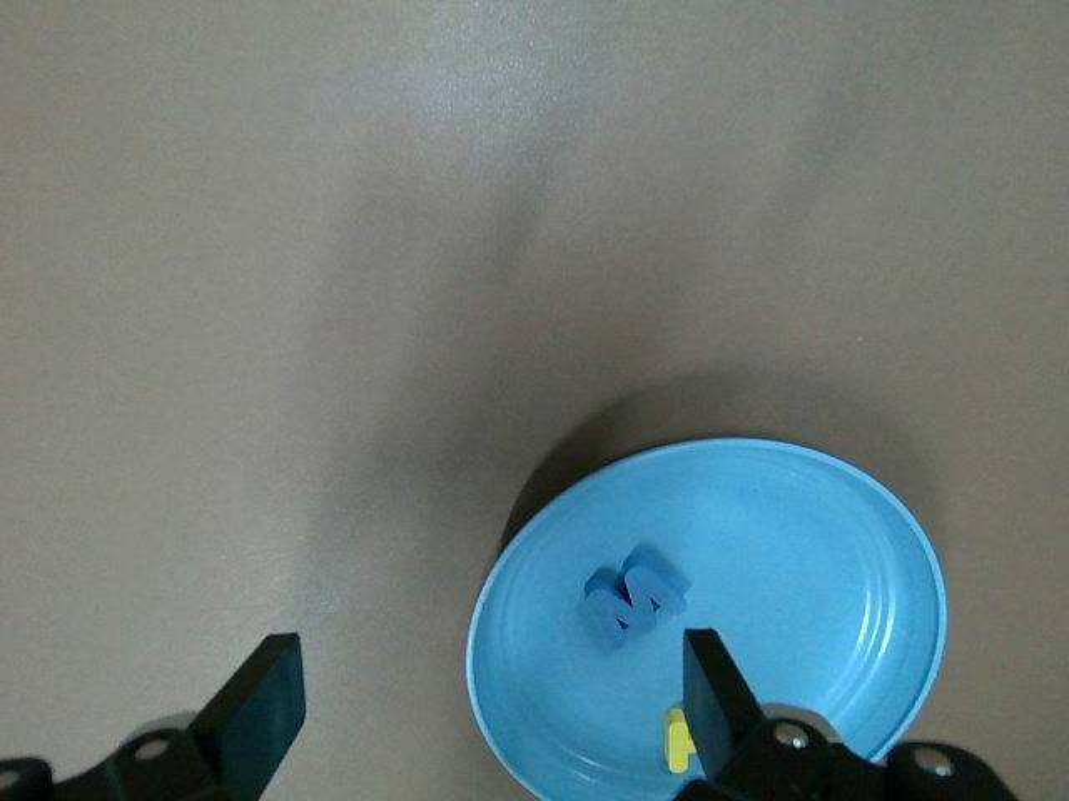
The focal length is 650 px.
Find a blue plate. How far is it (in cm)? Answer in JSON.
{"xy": [799, 559], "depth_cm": 27.5}
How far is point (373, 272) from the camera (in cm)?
23.4
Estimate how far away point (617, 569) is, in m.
0.273
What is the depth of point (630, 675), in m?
0.291
